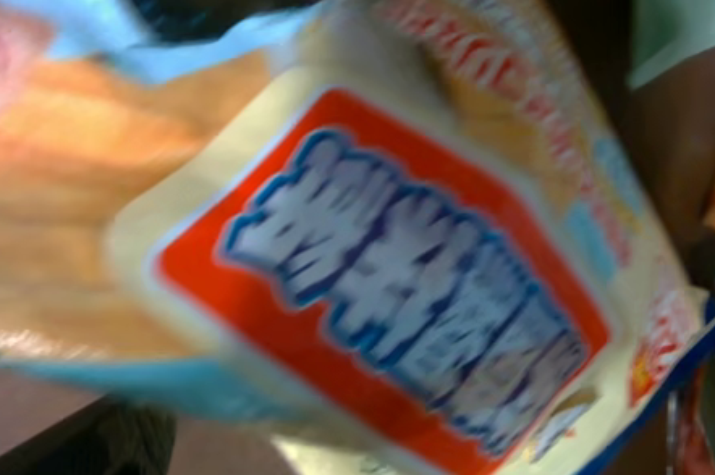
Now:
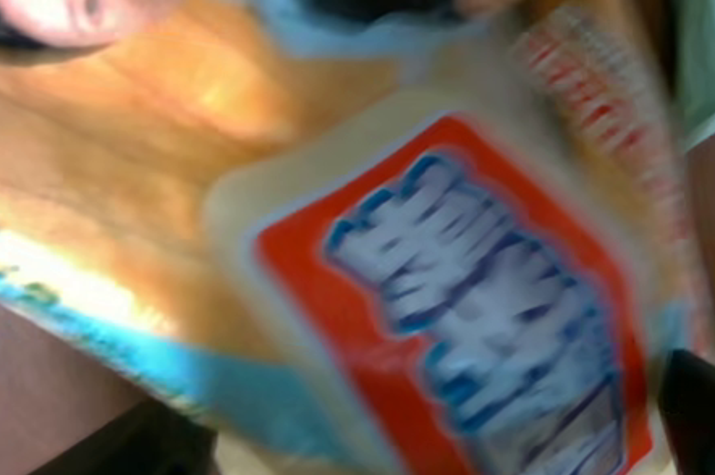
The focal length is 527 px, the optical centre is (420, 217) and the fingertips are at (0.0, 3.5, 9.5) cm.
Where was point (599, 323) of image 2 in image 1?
[498, 247]
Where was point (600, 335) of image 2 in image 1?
[506, 255]
